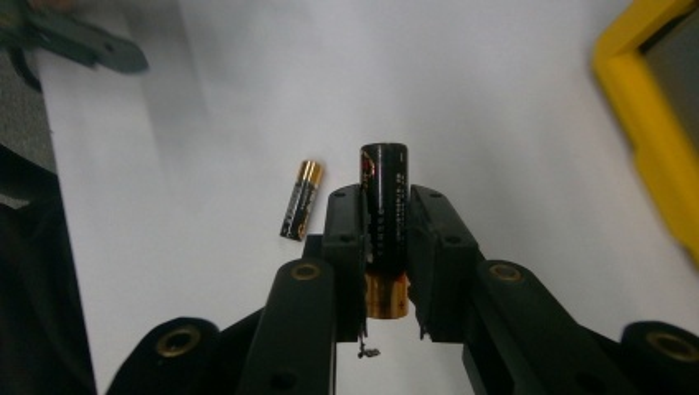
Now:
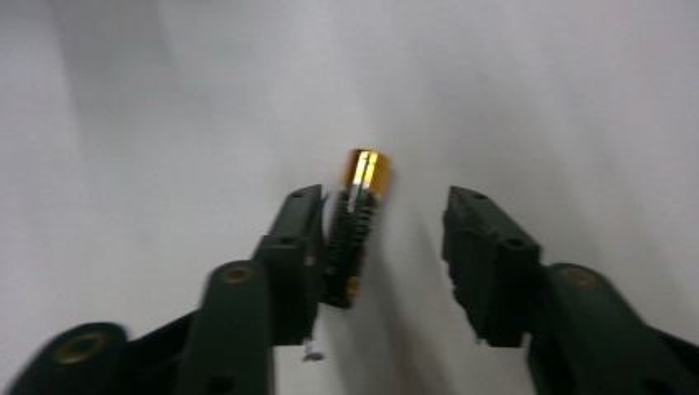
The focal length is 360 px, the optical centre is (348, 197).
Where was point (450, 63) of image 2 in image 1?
[363, 112]
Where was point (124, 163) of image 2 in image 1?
[183, 171]
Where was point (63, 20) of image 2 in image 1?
[147, 91]
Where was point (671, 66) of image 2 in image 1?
[486, 113]
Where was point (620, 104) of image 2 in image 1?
[456, 134]
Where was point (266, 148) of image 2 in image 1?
[260, 162]
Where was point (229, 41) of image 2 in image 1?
[240, 102]
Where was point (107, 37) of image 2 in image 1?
[172, 100]
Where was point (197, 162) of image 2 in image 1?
[222, 170]
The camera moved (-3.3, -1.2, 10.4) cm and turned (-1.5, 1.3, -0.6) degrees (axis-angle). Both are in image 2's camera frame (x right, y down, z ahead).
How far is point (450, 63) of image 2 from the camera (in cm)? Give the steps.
Match in image 1: (363, 112)
Lens distortion: small
With the camera's turn undone = (363, 112) rotated by (1.5, -1.3, 0.6) degrees = (356, 102)
Disparity in x = 356 - 450 = -94 px
Pixels from centre = 356 - 348 = 8 px
Depth = (focal length × move right - pixels from centre × move ahead) / disparity = (360 × (-3.3) - 8 × 10.4) / (-94) = (-1188 - 83.2) / (-94) = -1271.2 / (-94) = 13.5 cm
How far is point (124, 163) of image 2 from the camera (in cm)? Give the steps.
Match in image 1: (183, 171)
Lens distortion: small
With the camera's turn undone = (183, 171) rotated by (1.5, -1.3, 0.6) degrees = (173, 159)
Disparity in x = 173 - 124 = 49 px
Pixels from centre = 173 - 348 = -175 px
Depth = (focal length × move right - pixels from centre × move ahead) / disparity = (360 × (-3.3) - (-175) × 10.4) / 49 = (-1188 - (-1820)) / 49 = 632 / 49 = 12.9 cm
